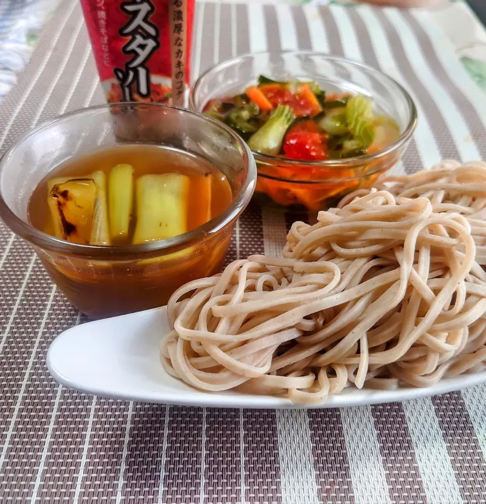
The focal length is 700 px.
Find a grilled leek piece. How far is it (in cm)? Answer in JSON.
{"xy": [120, 200], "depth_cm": 32.5}
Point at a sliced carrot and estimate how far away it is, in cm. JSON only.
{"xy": [309, 97], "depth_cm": 40.1}
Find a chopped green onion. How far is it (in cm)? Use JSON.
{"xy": [100, 212], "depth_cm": 31.6}
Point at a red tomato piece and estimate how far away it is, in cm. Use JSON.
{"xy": [288, 100], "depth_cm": 40.0}
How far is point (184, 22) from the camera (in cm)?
34.6
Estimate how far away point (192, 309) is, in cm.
30.0
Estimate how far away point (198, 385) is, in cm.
27.8
